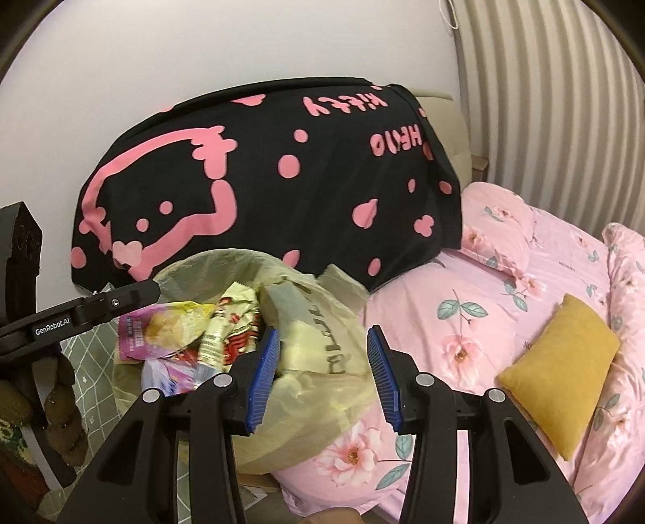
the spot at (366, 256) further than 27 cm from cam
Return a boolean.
true
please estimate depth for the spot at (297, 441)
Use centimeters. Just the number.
15.9
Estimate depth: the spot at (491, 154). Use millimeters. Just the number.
1256
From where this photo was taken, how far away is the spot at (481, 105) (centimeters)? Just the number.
111.6
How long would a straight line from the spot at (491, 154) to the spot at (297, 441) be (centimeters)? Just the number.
183.1
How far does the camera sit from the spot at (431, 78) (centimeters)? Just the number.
86.9
